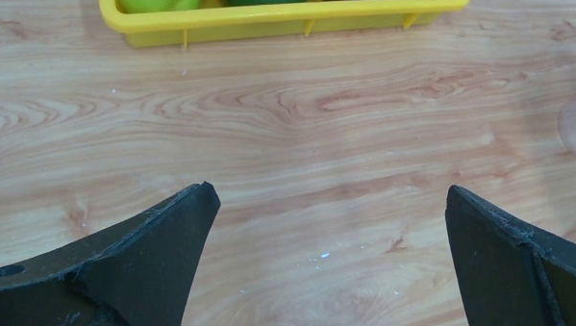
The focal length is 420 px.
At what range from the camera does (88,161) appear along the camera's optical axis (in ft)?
1.21

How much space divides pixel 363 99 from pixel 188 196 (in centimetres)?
33.9

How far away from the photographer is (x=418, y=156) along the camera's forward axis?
0.44m

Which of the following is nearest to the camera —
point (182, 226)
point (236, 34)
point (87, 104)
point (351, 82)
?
point (182, 226)

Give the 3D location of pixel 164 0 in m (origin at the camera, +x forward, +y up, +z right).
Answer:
(0.357, 0.138, -0.103)

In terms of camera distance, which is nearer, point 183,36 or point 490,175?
point 183,36

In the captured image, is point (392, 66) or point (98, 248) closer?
point (98, 248)

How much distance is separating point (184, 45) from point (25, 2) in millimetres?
142

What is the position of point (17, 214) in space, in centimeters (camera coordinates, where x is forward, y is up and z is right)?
(34.6, -4.0, -21.0)

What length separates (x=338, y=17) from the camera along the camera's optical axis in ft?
1.39

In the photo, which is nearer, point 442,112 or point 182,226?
point 182,226

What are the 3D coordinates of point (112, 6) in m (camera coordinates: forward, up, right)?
(0.342, 0.126, -0.140)

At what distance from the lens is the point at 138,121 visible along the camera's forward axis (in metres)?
0.39

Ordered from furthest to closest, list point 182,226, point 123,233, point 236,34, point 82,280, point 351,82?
point 351,82 > point 236,34 > point 182,226 > point 123,233 > point 82,280

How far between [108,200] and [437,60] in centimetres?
38.0

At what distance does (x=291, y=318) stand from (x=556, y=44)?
19.82 inches

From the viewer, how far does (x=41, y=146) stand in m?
0.36

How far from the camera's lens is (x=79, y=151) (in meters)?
0.37

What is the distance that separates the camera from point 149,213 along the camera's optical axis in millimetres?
115

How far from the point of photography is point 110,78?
0.39 meters

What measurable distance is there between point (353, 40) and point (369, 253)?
233mm

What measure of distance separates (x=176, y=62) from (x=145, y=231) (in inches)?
13.10

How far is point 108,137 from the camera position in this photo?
376mm
